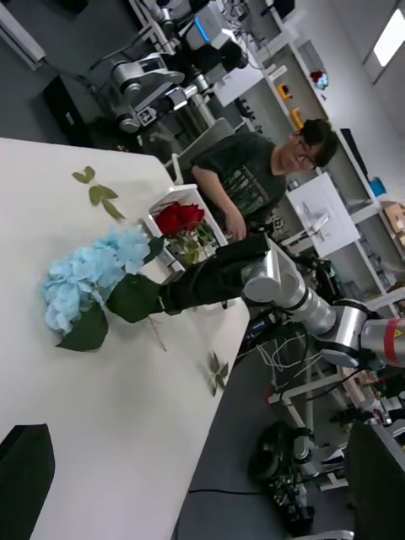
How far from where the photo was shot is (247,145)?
146.1 cm

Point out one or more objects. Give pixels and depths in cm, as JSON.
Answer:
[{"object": "red flowers", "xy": [181, 217], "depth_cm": 94.4}, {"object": "person", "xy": [253, 173], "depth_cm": 150.0}]

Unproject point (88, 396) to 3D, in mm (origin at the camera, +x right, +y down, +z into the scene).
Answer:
(-174, 195, 509)

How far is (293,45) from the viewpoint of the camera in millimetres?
5095

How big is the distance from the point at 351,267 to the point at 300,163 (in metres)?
4.446

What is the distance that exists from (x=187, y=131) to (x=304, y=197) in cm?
156.3

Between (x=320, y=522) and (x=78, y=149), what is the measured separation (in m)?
3.232

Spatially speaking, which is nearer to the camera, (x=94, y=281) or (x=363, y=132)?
(x=94, y=281)

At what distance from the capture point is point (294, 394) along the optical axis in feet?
9.177

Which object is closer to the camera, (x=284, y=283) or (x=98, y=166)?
(x=284, y=283)

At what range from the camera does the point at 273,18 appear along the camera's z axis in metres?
5.063

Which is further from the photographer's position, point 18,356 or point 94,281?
point 94,281

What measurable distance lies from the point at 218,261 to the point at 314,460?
2.293 m

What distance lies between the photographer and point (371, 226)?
17.391ft

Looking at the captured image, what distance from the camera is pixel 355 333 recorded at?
2.274ft

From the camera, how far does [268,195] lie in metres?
1.560

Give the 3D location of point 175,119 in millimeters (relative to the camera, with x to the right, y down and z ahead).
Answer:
(-300, -1775, 3872)

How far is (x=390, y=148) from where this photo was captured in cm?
508.8
